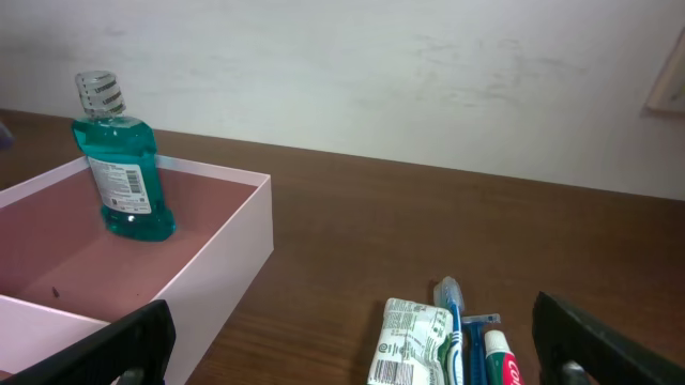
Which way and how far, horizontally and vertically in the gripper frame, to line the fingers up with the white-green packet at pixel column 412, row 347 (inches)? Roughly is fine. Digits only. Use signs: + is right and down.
(+2, +5)

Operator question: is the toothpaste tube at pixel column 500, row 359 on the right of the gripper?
Yep

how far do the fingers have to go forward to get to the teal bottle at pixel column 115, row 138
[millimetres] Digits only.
230

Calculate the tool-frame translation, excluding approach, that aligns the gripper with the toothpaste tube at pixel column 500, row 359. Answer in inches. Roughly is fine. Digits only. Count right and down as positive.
(+5, +6)

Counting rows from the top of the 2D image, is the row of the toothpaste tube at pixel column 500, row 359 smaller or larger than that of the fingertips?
Larger

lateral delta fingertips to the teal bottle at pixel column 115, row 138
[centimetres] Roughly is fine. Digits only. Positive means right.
-20

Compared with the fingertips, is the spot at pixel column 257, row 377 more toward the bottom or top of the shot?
Bottom

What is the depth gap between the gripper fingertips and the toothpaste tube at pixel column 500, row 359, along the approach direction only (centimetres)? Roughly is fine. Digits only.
11

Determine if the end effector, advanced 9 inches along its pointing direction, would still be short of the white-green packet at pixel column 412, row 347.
Nope

